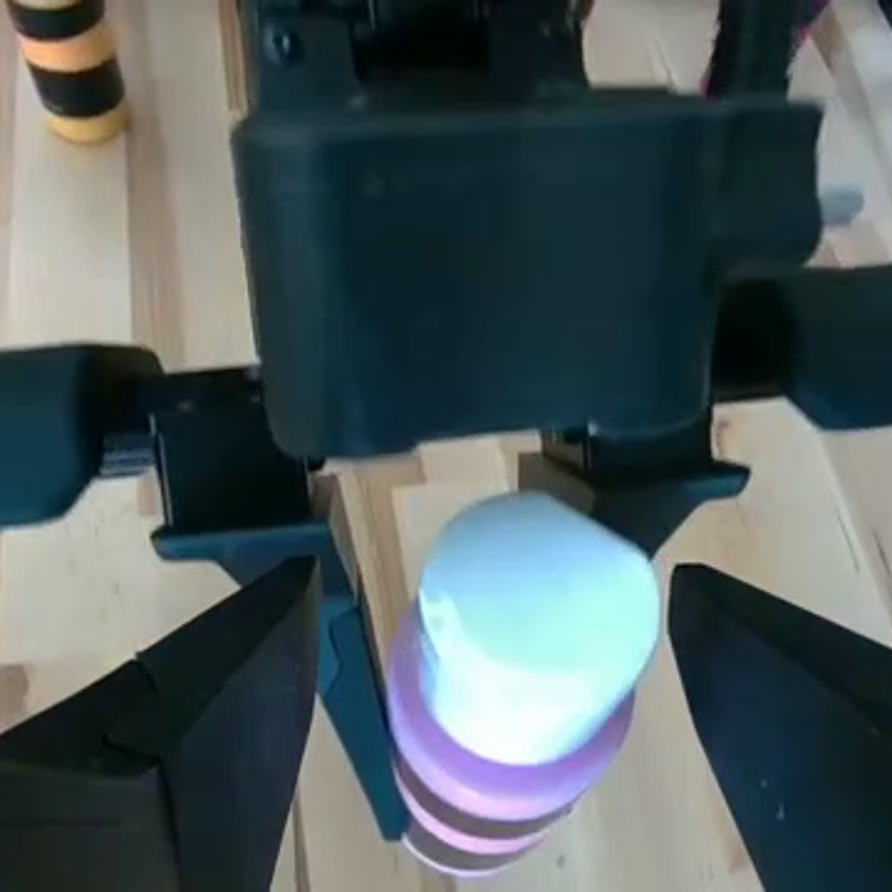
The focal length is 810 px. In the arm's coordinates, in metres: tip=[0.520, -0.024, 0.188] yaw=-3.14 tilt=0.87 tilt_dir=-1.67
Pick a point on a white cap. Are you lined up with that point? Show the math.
White cap: pixel (533, 608)
Where the gripper would land if lowered straight down: (500, 593)
Offset right in the picture: about -0.001 m
Offset up in the picture: about -0.009 m
Picture right, in the arm's axes = (cos(yaw), sin(yaw)) = (cos(-3.14), sin(-3.14)) = (-1.000, -0.002)
Picture up, in the arm's axes = (-sin(yaw), cos(yaw)) = (0.002, -1.000)
Move = offset right * picture right + offset up * picture up = -0.001 * (-1.000, -0.002) + (-0.009) * (0.002, -1.000) = (0.001, 0.009) m
New position = tip + move = (0.520, -0.024) + (0.001, 0.009) = (0.521, -0.015) m
Length of the move = sqrt(0.001^2 + 0.009^2) = 0.009 m
Lined up (within 0.02 m)? 0.009 < 0.02, so yes
